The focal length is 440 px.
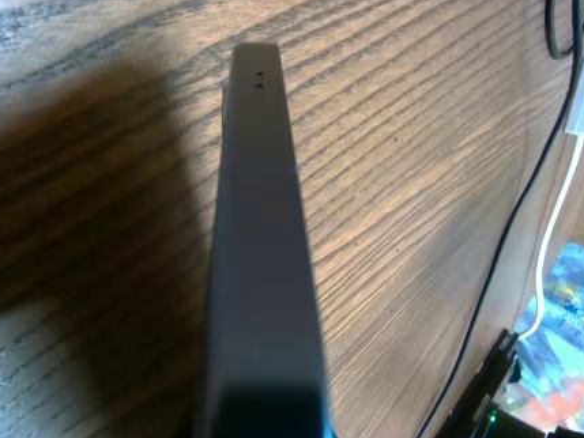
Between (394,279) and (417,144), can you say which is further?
(394,279)

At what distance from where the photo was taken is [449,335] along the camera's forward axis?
385 millimetres

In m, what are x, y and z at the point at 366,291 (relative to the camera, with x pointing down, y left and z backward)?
(0.035, -0.036, -0.215)

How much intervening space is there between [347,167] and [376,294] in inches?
3.36

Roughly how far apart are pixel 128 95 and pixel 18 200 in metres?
0.030

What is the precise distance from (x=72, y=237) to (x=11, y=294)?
1.6 cm

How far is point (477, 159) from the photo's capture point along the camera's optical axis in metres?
0.283

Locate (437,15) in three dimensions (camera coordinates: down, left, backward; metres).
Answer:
(-0.082, -0.058, -0.183)

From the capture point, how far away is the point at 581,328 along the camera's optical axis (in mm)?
1002

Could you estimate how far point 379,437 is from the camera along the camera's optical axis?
0.318 metres

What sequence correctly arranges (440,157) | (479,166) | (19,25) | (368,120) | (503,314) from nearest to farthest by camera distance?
(19,25), (368,120), (440,157), (479,166), (503,314)

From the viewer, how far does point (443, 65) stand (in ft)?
0.660

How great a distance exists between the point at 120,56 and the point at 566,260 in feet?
3.521

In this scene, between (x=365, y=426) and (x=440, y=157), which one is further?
(x=365, y=426)

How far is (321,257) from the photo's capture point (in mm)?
171

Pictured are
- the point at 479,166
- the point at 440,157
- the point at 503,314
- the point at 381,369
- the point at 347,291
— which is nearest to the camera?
the point at 347,291

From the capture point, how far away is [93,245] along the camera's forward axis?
0.303 ft

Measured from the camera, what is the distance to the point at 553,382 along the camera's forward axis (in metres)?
1.105

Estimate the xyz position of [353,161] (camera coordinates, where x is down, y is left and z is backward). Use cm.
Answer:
(-2.1, -2.2, -16.7)

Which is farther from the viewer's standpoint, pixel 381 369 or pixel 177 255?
pixel 381 369

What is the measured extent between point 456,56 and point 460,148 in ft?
0.194

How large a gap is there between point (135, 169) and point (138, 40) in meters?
0.026

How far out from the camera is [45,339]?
0.296 feet
